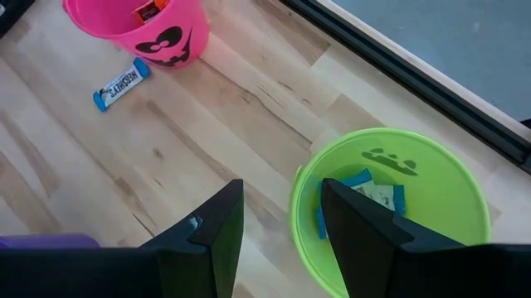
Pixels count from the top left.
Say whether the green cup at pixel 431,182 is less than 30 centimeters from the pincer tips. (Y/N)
Y

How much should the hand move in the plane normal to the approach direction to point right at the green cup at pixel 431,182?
right 14.5 centimeters and down 6.2 centimeters

